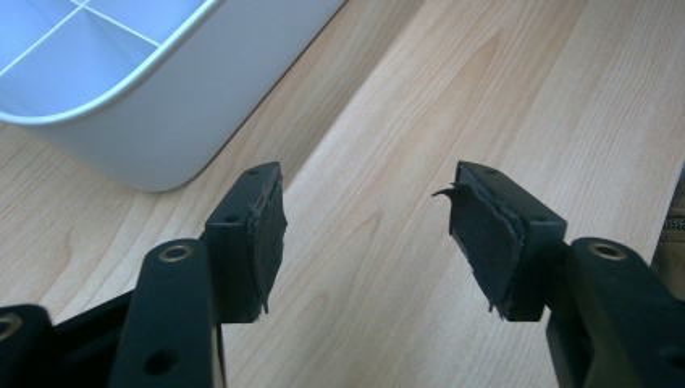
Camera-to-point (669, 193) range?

183 mm

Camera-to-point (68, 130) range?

121 mm

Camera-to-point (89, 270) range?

178 mm

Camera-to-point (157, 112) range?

139 mm

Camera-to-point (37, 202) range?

192 mm

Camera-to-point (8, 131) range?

212 mm

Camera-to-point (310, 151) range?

198 mm

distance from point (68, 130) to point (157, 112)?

30 mm

